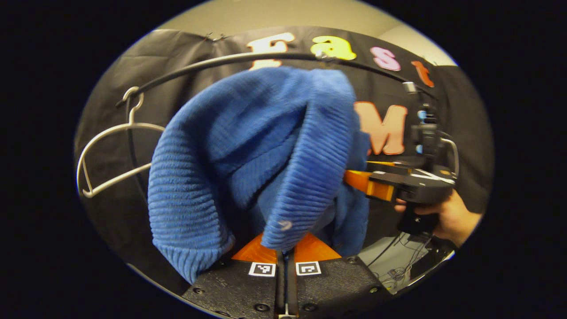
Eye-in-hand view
Q1. Would you say the spot at pixel <170, 110> is behind the spot at pixel <231, 61>, depth-wise, from the camera's view?
A1. yes

Q2. Camera-wise, the spot at pixel <373, 149> or the rail seen at <266, 56>, which is closer?
A2. the rail seen at <266, 56>

Q3. Could you tell me how far apart the rail seen at <266, 56> and the spot at pixel <170, 110> really are? Give it in millimeters. A rough figure will do. Don't use digits.
A3. four hundred ninety millimetres

Q4. What depth does the camera see the spot at pixel <292, 63> at? Give it in millimeters. A rough figure will do. Don't use digits.
A4. five hundred seventeen millimetres

Q5. In this picture, how far from the camera is the spot at pixel <376, 118>? Give it in millimeters. A rough figure will do. Don't use digits.
A5. five hundred twenty-two millimetres

